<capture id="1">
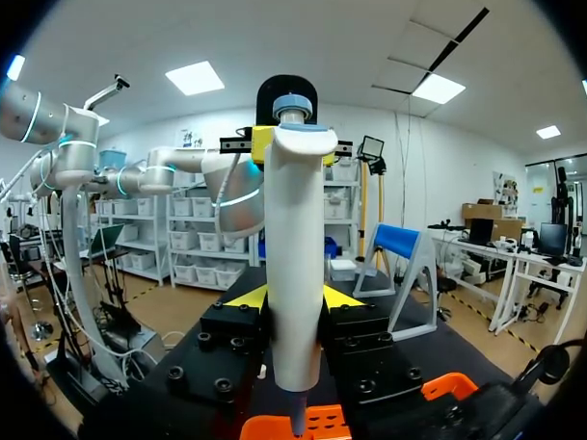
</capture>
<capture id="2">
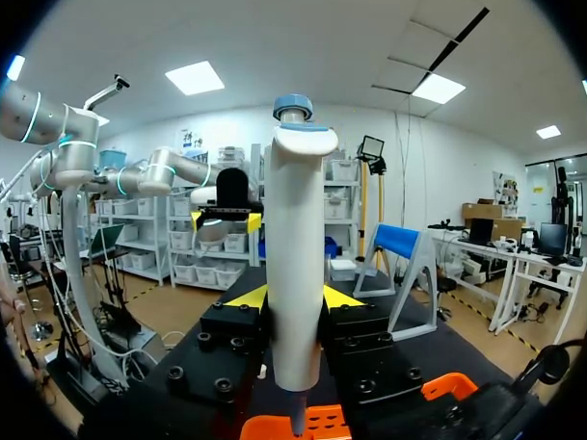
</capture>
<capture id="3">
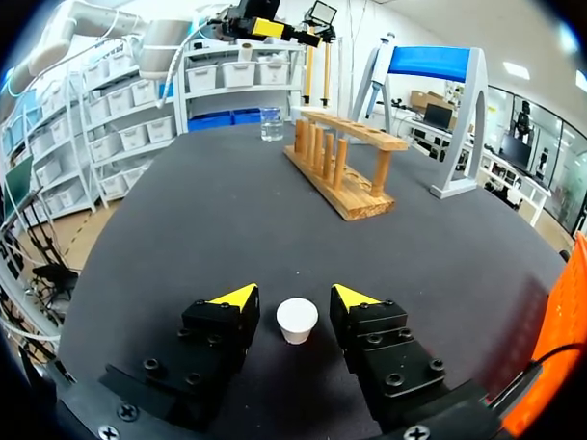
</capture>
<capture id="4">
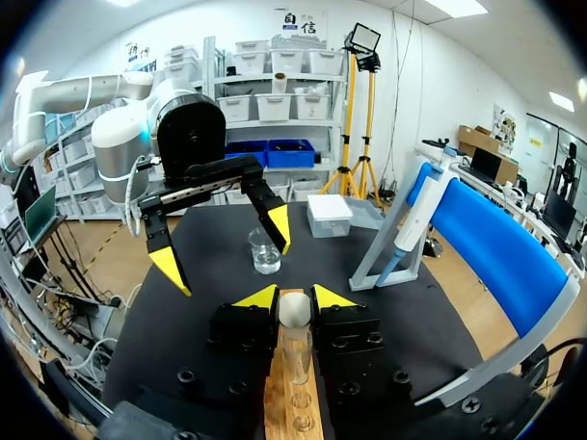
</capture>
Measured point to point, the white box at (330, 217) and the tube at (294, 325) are 1.4 ft apart.
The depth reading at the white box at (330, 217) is 1.7 ft.
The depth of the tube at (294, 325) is 0.3 ft.
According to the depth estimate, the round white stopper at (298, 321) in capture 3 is 0.3 ft from the camera.
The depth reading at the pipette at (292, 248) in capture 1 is 0.3 ft.
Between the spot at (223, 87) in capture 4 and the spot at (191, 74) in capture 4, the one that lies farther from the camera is the spot at (223, 87) in capture 4.
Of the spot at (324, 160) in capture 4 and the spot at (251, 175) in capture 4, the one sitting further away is the spot at (324, 160) in capture 4.
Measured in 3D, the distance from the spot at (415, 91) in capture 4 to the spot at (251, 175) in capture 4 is 9.2 ft.
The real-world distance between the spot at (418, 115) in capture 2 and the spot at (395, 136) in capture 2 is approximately 2.2 ft.
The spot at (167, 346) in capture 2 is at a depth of 3.8 ft.
